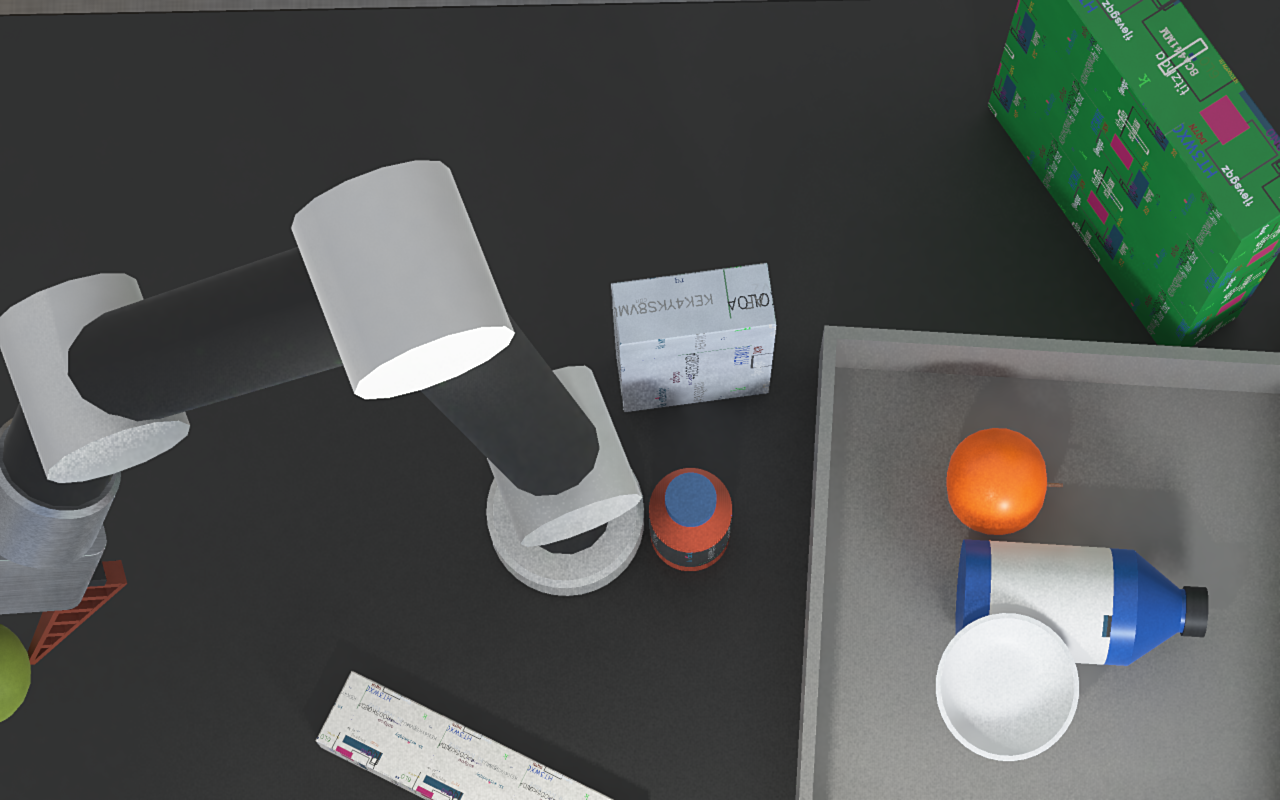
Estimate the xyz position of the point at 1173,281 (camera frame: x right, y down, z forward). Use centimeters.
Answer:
(31.3, -6.9, 198.9)

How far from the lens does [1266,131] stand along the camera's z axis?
184.3cm

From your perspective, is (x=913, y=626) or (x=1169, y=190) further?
(x=913, y=626)

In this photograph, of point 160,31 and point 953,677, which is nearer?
point 953,677

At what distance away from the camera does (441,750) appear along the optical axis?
2.014 m

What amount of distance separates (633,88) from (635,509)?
28.0 cm

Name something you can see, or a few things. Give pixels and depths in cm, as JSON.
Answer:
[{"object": "bowl", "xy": [1007, 687], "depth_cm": 199.7}]

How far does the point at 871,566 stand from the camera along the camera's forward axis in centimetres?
206.8

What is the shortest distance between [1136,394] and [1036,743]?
242 mm

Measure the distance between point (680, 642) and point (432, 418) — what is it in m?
0.207

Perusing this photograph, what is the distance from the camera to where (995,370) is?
6.817ft

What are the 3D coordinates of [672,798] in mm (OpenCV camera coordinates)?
(20, 240, 2040)

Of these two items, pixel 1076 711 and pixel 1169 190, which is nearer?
pixel 1169 190

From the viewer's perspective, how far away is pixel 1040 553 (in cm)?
200.8

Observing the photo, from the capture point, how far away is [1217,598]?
2061 mm

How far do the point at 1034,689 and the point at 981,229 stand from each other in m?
0.302

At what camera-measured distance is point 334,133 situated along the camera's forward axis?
213.7 cm

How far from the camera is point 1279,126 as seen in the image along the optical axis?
83.91 inches
